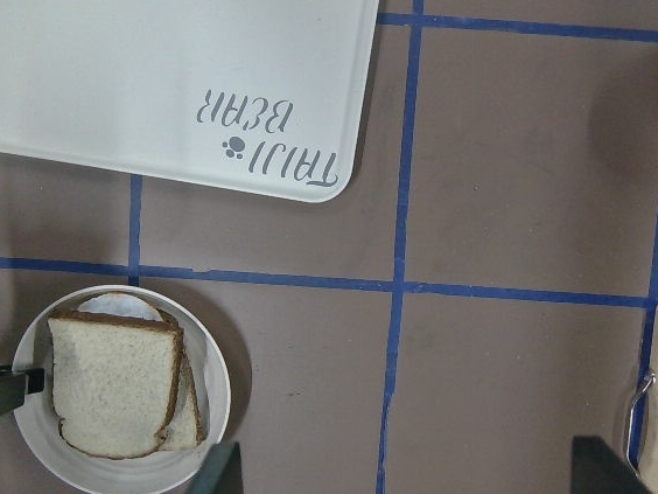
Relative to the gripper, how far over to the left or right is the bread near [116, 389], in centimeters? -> 22.9 centimeters to the left
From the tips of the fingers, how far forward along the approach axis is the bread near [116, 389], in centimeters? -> ~30.4 centimeters
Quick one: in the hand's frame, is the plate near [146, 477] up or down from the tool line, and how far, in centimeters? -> 19.0 centimeters down
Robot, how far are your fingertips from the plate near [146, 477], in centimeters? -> ~44.1 centimeters
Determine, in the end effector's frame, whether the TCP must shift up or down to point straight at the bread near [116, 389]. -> down
